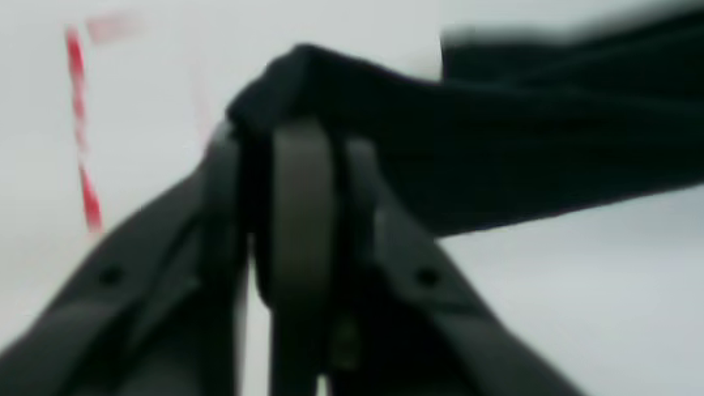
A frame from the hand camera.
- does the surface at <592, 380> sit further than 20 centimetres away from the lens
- yes
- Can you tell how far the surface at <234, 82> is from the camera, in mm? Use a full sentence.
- Looking through the camera, the surface at <234, 82> is about 389 millimetres away.
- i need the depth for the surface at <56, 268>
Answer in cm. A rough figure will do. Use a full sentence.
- In this image, the depth of the surface at <56, 268> is roughly 39 centimetres.
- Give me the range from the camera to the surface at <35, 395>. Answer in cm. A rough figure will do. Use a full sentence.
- The z-distance from the camera to the surface at <35, 395> is 6 centimetres.
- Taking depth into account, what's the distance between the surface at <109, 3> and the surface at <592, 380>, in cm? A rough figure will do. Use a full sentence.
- The Euclidean distance from the surface at <109, 3> to the surface at <592, 380> measures 34 centimetres.
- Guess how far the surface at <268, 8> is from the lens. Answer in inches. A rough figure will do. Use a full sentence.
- The surface at <268, 8> lies at roughly 15 inches from the camera.
